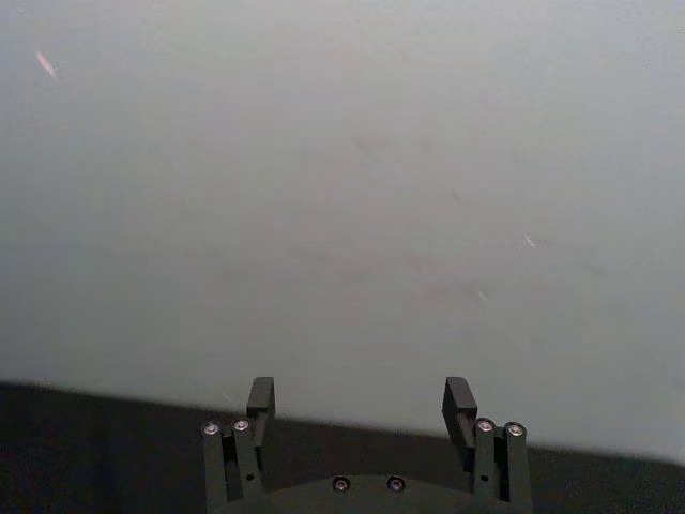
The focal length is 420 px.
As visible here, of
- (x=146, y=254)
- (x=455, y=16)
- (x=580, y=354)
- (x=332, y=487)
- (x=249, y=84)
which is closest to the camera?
(x=332, y=487)

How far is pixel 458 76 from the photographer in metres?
0.330

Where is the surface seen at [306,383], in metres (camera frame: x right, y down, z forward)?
(-0.036, 0.133, 0.444)

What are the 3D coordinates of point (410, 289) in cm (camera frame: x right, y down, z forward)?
(6.5, 3.0, 39.2)

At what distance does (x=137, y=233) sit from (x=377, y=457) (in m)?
0.322

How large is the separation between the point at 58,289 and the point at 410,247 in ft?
1.278

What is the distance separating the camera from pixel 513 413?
0.412m

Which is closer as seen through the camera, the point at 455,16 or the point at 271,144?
the point at 455,16

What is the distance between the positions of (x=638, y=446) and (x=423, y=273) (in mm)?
270

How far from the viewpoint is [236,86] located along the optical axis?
363 mm

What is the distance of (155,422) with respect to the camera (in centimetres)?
44.3

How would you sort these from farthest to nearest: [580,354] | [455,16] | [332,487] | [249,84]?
1. [580,354]
2. [249,84]
3. [455,16]
4. [332,487]

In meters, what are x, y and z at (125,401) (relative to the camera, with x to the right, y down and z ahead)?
(-0.244, 0.164, 0.476)

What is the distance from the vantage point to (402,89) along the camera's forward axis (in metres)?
0.340

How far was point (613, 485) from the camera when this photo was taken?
36.3 cm

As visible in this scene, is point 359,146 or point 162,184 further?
point 162,184

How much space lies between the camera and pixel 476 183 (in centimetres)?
35.3

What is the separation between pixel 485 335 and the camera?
0.393 metres

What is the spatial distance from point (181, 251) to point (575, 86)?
0.375 metres

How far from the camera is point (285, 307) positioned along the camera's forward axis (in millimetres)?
421

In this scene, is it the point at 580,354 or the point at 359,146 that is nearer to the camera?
the point at 359,146

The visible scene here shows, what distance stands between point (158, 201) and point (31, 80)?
0.162 meters

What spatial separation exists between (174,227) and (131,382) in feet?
0.676
